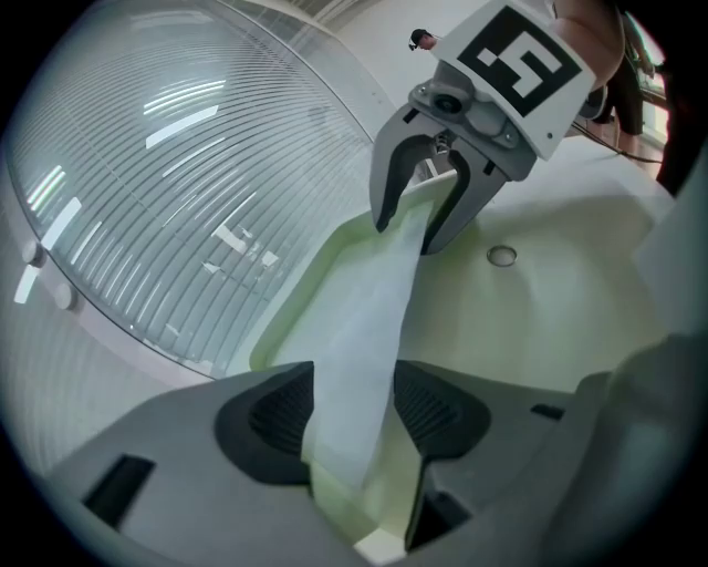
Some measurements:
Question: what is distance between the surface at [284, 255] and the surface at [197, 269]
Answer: Straight line: 16.0 cm.

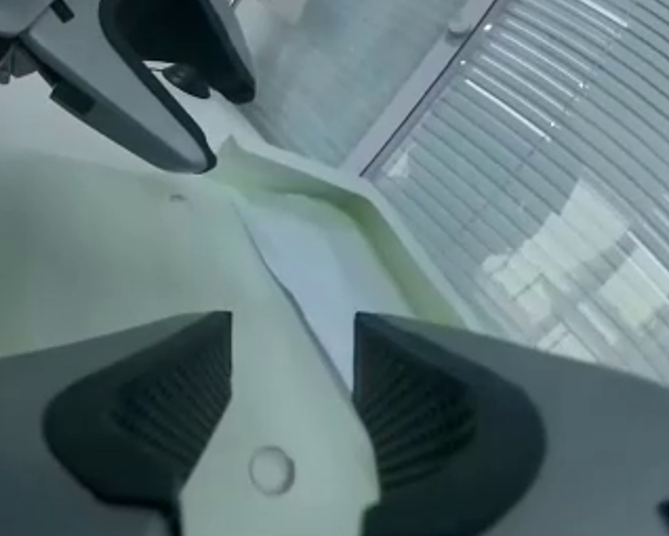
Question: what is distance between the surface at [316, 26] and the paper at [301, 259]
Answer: Straight line: 41.3 cm.

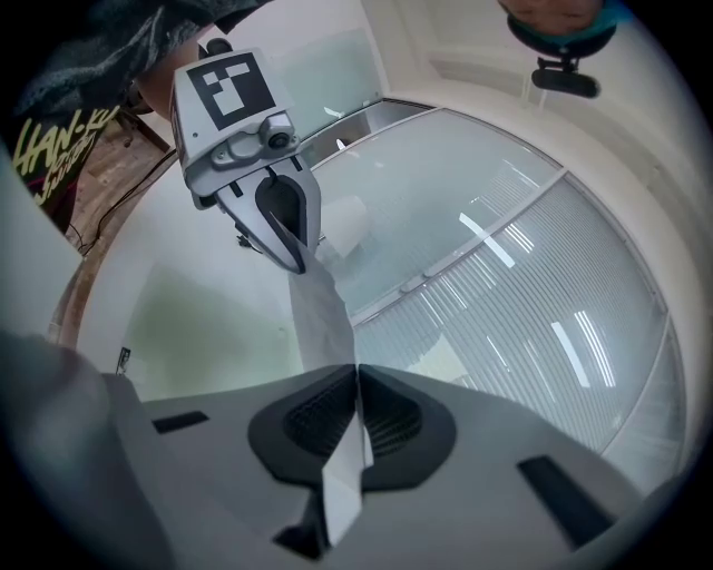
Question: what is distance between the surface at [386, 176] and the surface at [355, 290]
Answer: Straight line: 59.8 cm.

